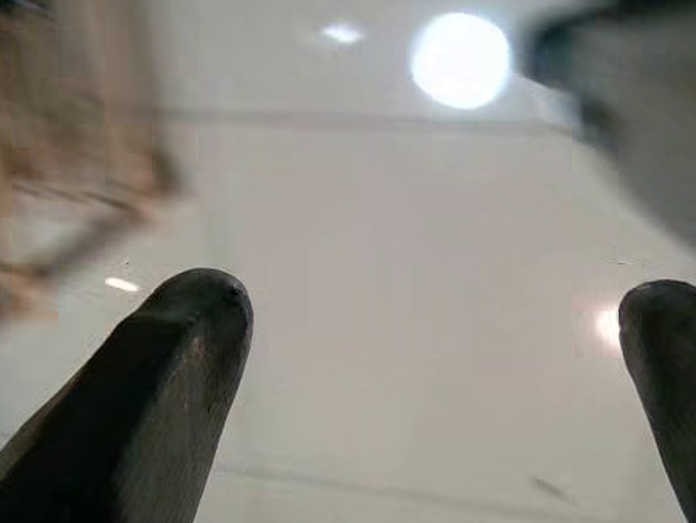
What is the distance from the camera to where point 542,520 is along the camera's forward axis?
836 millimetres

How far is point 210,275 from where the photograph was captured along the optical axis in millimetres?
99

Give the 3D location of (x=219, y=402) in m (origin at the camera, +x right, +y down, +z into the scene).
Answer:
(-0.019, 0.021, 0.093)

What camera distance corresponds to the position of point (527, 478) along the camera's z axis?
0.806 metres

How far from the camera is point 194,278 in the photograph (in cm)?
9.6

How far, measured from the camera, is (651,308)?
89mm

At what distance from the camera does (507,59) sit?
546mm

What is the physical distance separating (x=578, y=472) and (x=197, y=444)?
0.816m

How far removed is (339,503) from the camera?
35.07 inches

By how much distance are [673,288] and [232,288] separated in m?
0.070

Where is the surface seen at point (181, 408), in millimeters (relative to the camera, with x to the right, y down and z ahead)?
(-20, 18, 75)

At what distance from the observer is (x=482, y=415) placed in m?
0.777

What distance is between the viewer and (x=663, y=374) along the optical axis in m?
0.086

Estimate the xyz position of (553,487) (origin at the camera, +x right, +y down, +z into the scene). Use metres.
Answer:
(0.282, 0.309, 0.803)
